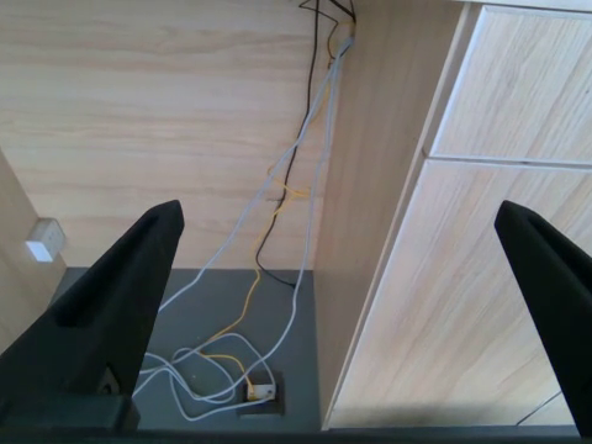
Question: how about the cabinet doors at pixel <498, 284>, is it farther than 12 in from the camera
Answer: Yes

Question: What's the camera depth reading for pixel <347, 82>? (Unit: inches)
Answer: About 28.8 in

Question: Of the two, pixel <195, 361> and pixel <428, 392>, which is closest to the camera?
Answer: Pixel <428, 392>

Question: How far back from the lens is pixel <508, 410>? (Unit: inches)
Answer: About 30.6 in

